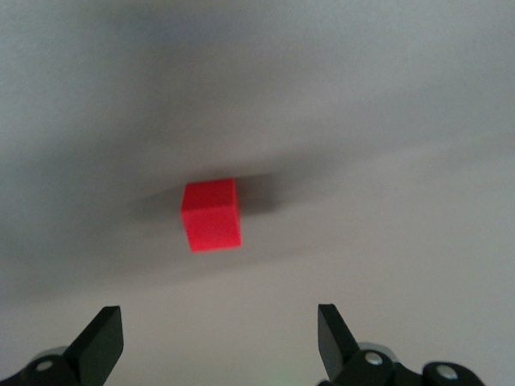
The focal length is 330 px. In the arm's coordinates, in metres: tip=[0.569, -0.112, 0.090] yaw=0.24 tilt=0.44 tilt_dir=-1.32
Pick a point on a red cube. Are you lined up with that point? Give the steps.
Red cube: at (210, 215)
Going straight down, the gripper lands at: (223, 232)
Gap right in the image ≈ -0.008 m
Gap up in the image ≈ 0.012 m
Image right, in the arm's axes = (cos(yaw), sin(yaw)) = (cos(0.24), sin(0.24)) = (0.971, 0.238)
Image up, in the arm's axes = (-sin(yaw), cos(yaw)) = (-0.238, 0.971)
Move = gap right × image right + gap up × image up = -0.008 × (0.971, 0.238) + 0.012 × (-0.238, 0.971) = (-0.011, 0.010) m
Goal = tip + move = (0.569, -0.112) + (-0.011, 0.010) = (0.558, -0.102) m
Distance to move = √((-0.011)² + 0.010²) = 0.015 m
Lined up (within 0.02 m)? 0.015 < 0.02, so yes
